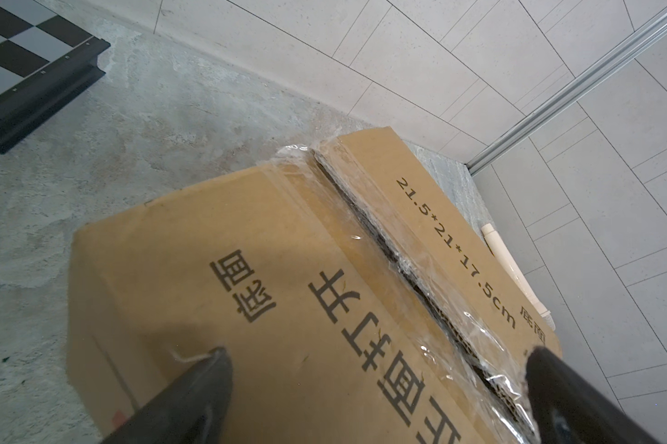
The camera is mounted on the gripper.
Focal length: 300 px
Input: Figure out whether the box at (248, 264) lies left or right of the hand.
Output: left
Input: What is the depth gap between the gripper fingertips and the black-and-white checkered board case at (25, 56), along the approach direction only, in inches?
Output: around 8.2 inches
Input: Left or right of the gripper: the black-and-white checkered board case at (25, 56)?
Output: left
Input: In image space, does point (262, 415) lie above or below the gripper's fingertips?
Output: below
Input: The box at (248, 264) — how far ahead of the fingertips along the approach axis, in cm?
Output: around 3.5 centimeters
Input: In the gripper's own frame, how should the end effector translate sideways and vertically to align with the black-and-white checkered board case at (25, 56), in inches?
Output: left by 11.1 inches / up by 2.7 inches
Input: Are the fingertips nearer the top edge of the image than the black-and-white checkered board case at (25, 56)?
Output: no
